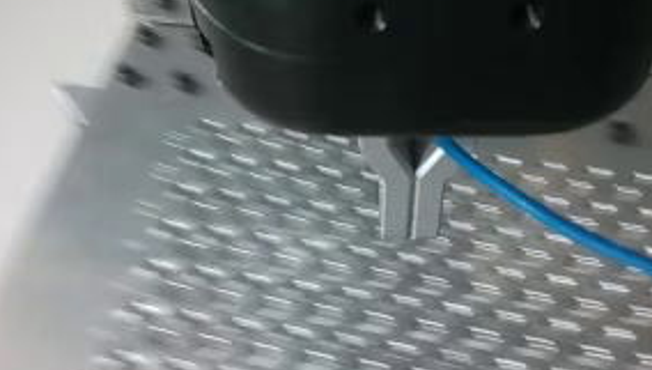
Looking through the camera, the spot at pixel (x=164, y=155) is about 33.0 cm away.
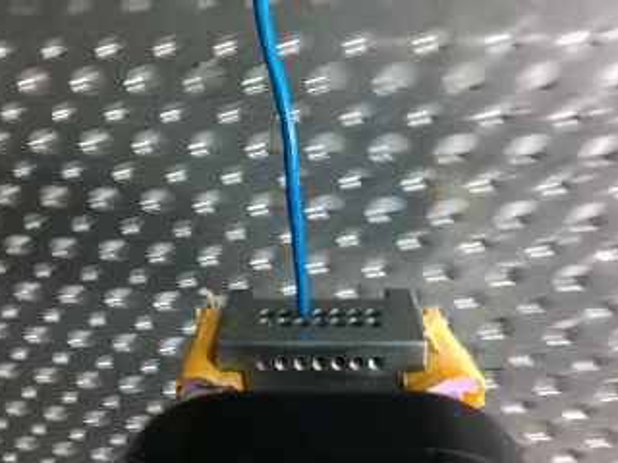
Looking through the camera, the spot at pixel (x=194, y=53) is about 18.1 cm away.
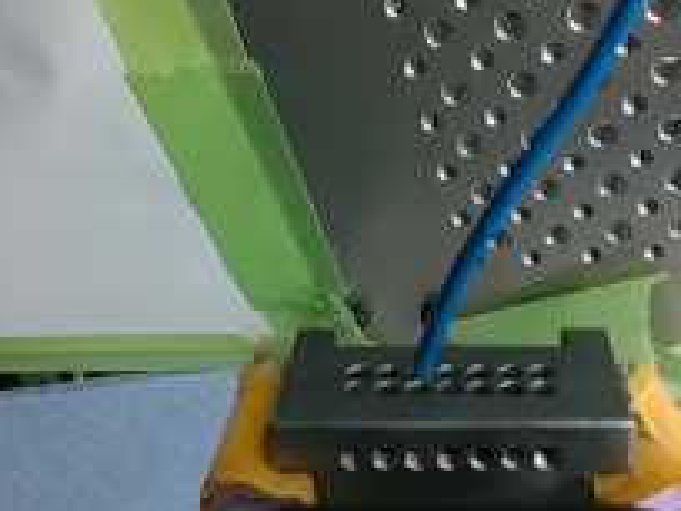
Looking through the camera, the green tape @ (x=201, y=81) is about 31.6 cm away.
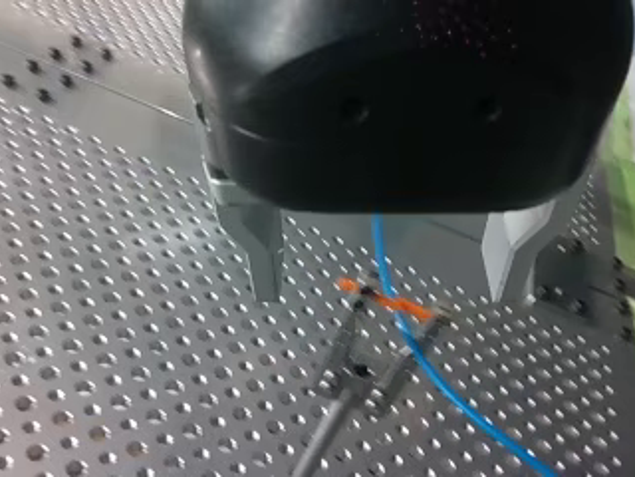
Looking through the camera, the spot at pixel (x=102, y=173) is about 44.2 cm away.
